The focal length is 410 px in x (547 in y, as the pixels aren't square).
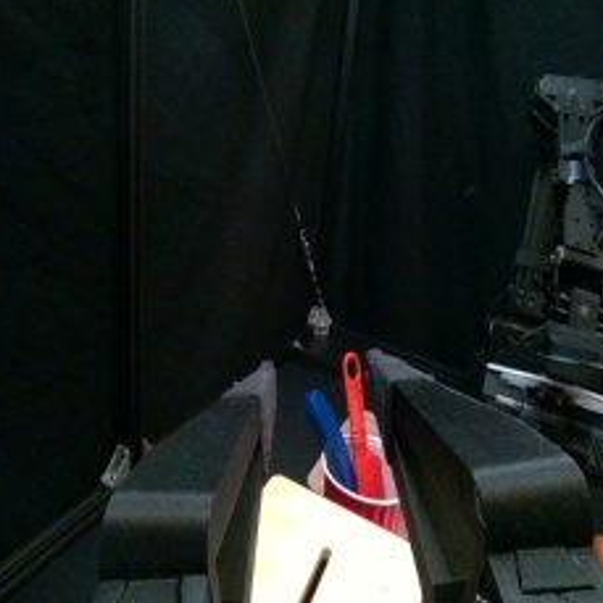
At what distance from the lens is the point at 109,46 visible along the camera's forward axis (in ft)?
1.41

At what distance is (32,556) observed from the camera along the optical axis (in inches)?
16.82

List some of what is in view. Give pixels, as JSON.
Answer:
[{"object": "wooden box", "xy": [325, 580]}, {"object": "red cup", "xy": [364, 496]}]

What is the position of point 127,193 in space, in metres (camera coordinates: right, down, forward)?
(-0.195, -0.091, 0.464)

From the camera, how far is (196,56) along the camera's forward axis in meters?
0.53

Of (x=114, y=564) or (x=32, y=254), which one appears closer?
(x=114, y=564)

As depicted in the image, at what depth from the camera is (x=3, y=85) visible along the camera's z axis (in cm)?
35.3

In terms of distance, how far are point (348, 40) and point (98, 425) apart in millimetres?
726

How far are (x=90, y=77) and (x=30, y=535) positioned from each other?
1.206 feet

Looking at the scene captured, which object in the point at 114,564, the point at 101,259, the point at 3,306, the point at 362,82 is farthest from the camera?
the point at 362,82

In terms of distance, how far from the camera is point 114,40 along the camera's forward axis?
0.43 meters

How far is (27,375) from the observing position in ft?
1.34

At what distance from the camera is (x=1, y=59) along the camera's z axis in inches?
13.74

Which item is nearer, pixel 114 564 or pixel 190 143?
pixel 114 564

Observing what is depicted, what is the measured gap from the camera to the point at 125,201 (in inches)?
18.36

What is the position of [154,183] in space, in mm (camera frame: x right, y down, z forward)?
(-179, -108, 501)

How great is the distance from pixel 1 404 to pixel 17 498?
0.272 feet

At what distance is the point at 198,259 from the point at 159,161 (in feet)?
0.41
